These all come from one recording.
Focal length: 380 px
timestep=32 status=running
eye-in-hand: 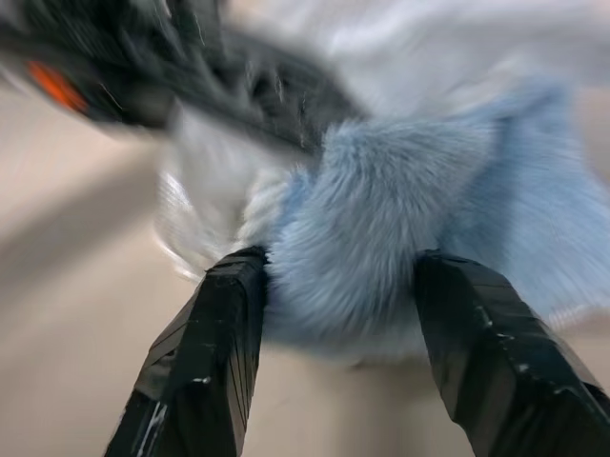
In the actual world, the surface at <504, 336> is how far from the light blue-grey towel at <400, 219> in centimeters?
3 centimetres.

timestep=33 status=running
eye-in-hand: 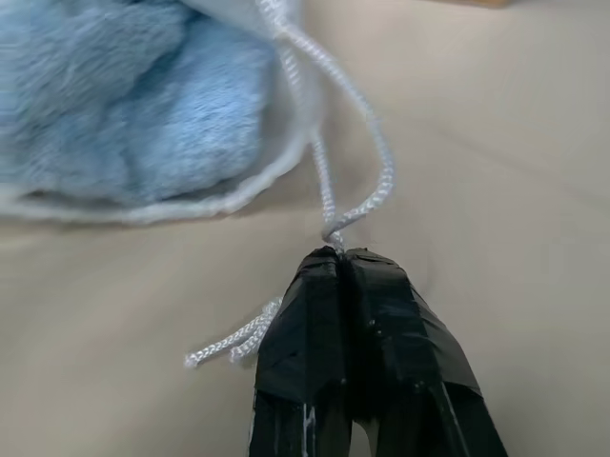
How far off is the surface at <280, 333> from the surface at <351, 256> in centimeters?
3 centimetres.

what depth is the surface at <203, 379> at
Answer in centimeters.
9 centimetres.

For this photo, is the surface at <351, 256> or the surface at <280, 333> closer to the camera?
The surface at <280, 333>.

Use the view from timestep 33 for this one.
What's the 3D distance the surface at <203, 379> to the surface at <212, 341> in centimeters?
1 centimetre.

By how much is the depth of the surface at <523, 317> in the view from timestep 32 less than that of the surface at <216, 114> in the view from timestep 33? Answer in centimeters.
5 centimetres.

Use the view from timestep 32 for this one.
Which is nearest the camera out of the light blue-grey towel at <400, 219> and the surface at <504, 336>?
The surface at <504, 336>.

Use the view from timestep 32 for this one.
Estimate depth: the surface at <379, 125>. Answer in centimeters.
8 centimetres.

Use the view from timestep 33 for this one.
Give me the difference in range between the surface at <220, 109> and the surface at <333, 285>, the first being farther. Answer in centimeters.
4 centimetres.

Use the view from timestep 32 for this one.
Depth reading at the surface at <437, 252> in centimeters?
8 centimetres.

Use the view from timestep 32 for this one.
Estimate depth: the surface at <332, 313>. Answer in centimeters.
8 centimetres.

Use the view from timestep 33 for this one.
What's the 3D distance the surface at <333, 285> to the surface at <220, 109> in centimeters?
7 centimetres.

